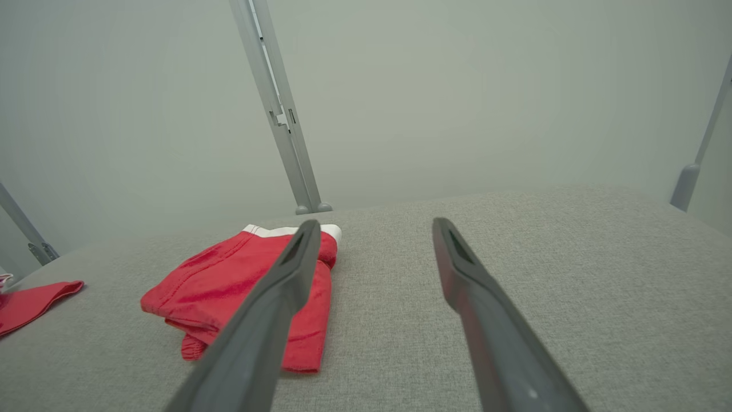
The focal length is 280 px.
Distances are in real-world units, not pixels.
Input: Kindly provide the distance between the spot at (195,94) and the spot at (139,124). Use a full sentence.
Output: The real-world distance between the spot at (195,94) and the spot at (139,124) is approximately 19.9cm.
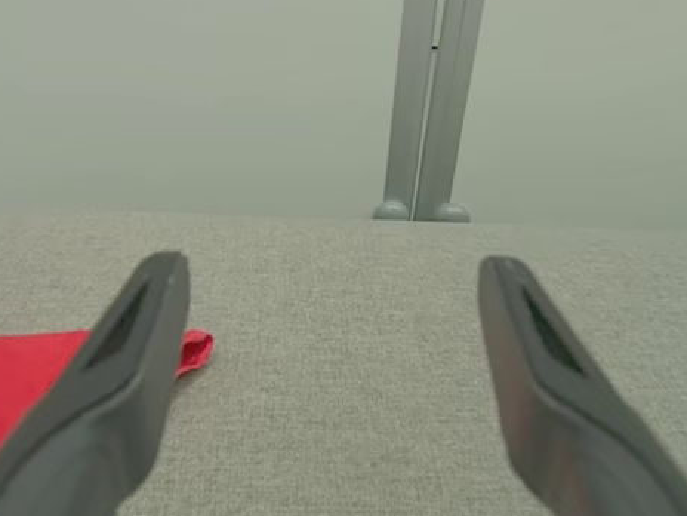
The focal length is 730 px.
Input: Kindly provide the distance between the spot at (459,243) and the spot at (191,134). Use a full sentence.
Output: The real-world distance between the spot at (459,243) and the spot at (191,134) is approximately 38.2cm.
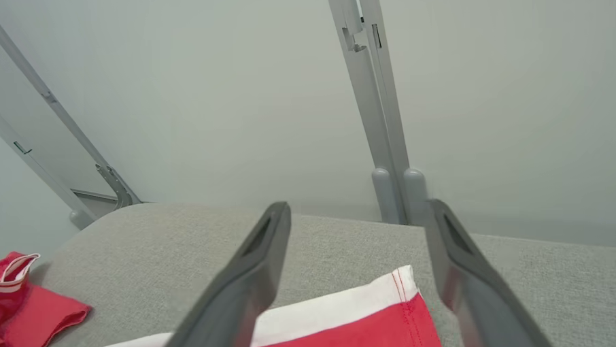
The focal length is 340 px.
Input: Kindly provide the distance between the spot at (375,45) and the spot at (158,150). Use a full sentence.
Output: The real-world distance between the spot at (375,45) and the spot at (158,150) is approximately 73.5cm.
